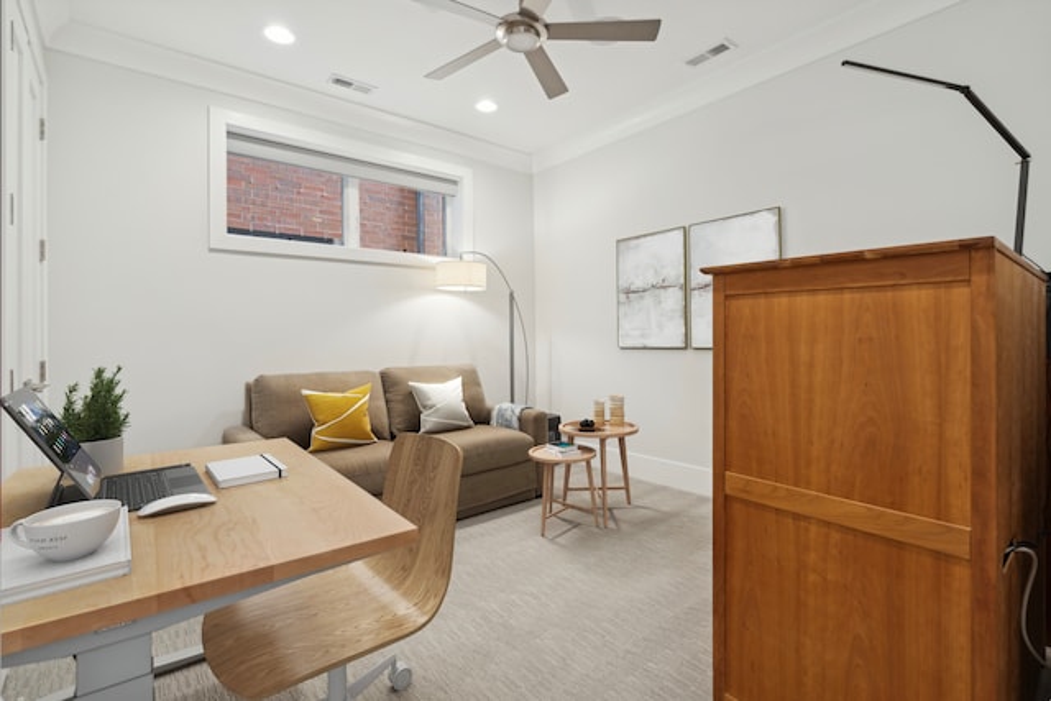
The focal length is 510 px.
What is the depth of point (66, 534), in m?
0.832
